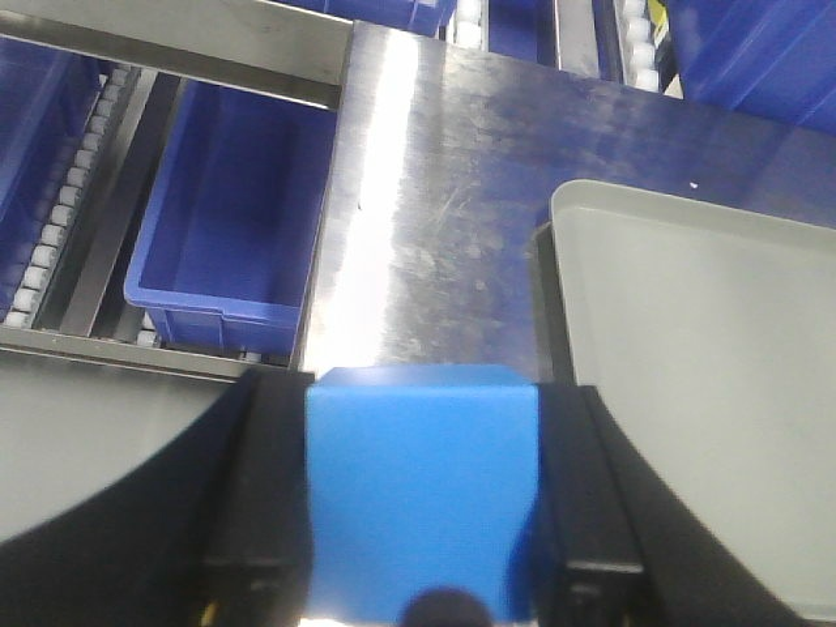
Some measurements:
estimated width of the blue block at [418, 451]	3.3 centimeters.
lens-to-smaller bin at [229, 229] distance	105.5 centimeters.
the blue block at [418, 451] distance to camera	9.2 centimeters.
